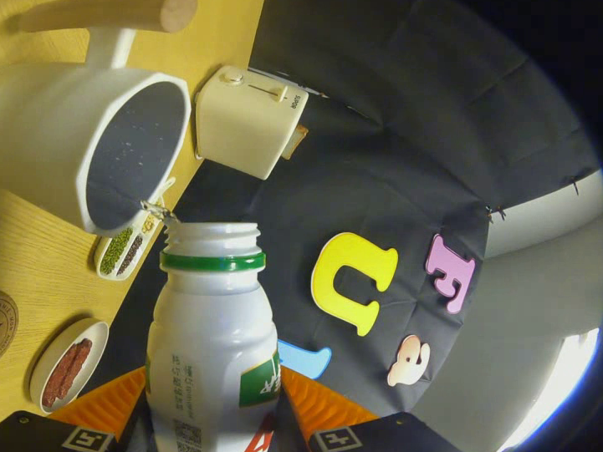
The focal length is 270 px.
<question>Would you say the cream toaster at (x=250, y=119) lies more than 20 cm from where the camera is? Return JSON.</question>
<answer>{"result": true}</answer>
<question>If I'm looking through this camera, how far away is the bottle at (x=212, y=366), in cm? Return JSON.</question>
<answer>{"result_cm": 7.6}</answer>
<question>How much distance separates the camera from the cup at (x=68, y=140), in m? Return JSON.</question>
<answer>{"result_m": 0.055}</answer>
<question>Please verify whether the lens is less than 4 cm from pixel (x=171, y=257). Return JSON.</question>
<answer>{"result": false}</answer>
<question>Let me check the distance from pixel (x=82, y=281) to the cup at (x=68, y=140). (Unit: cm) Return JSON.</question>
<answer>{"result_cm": 32.7}</answer>
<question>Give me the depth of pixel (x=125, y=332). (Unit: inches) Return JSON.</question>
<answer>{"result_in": 21.5}</answer>
